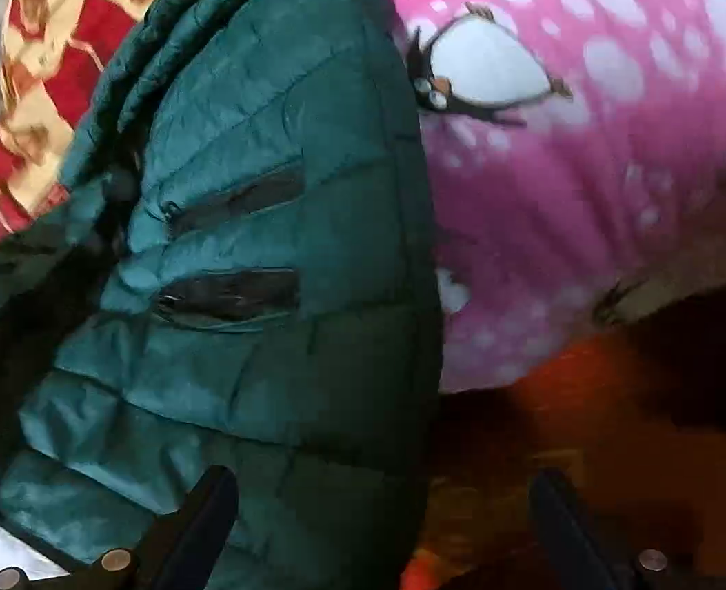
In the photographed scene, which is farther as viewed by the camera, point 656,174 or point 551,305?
point 551,305

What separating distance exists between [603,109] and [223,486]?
0.513ft

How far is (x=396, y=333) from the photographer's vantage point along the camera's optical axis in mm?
138

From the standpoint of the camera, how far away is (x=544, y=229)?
0.148 metres

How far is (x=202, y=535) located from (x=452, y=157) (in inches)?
5.58

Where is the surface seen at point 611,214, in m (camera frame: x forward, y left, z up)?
(0.135, -0.089, 0.032)

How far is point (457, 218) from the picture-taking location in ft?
0.528

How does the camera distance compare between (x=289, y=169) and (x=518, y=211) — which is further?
(x=289, y=169)

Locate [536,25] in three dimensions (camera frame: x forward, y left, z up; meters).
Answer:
(0.110, -0.053, 0.090)

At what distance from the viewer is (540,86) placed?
4.68 inches

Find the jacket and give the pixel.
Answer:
(249, 256)

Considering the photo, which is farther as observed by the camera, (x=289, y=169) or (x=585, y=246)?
(x=289, y=169)

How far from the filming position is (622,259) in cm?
14.8

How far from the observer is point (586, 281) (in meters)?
0.160

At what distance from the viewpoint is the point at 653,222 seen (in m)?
0.131

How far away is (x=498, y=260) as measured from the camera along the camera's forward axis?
0.541 ft

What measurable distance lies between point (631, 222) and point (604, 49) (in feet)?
0.213

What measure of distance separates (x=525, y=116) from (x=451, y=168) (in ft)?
0.113
